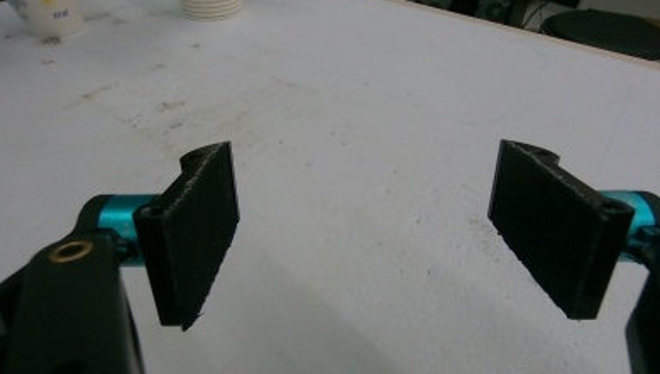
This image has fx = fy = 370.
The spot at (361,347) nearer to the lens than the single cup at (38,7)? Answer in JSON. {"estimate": true}
